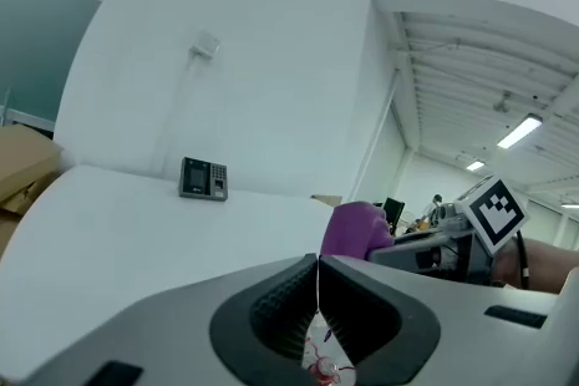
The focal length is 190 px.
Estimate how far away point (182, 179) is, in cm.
51.5
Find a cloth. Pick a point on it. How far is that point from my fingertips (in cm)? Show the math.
Where the fingertips would meet: pixel (328, 254), depth ≈ 11.0 cm
Cloth: pixel (354, 228), depth ≈ 23.2 cm
Forward = object depth - fingertip depth = 23.2 - 11.0 = 12.2 cm
Right of the fingertips ≈ 4.1 cm
Down from the fingertips ≈ 2.3 cm
Distance = sqrt(forward^2 + right^2 + down^2) = sqrt(12.2^2 + 4.1^2 + 2.3^2) = 13.1 cm
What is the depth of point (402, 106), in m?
3.18
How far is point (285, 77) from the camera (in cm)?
91.0
